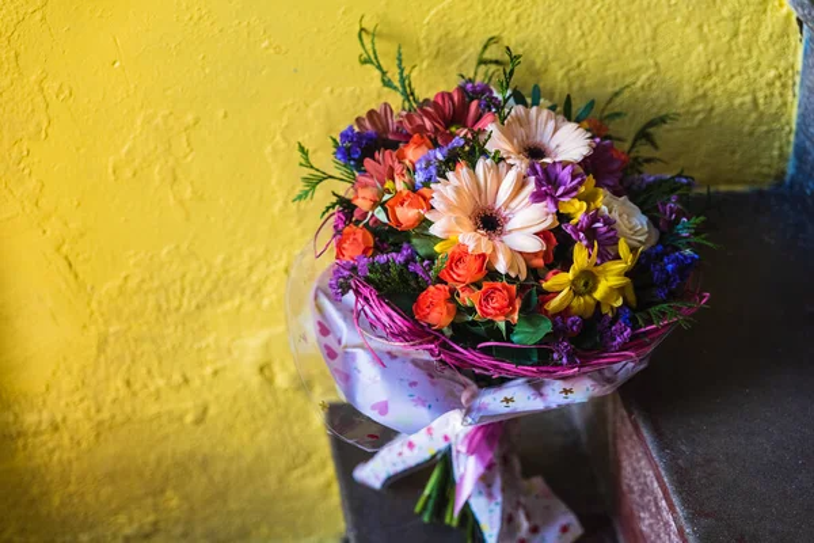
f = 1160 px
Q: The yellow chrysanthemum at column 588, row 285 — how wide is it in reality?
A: 6.5 cm
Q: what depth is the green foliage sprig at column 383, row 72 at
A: 99.9 cm
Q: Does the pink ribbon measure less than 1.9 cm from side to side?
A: nope
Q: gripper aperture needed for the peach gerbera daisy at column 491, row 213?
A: 9.2 cm
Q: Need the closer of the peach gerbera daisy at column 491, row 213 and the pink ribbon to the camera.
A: the peach gerbera daisy
